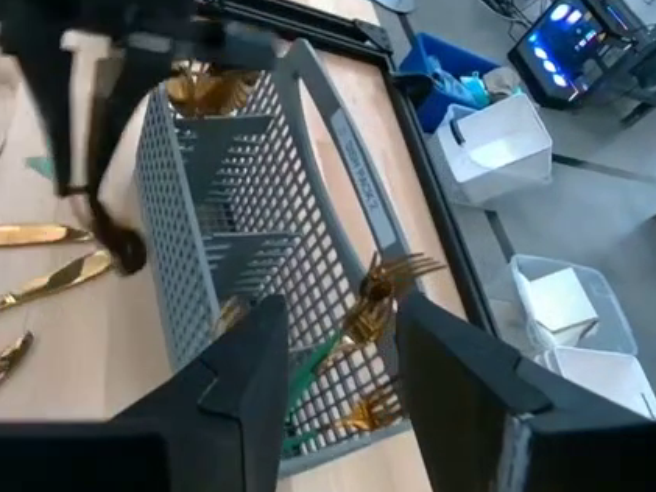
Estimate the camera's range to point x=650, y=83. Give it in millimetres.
3401

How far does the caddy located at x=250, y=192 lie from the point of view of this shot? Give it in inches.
17.8

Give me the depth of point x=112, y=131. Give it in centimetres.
24.2

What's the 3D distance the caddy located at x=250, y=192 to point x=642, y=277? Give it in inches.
107.4

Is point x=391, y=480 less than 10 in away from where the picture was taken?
no

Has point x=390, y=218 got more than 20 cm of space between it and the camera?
yes

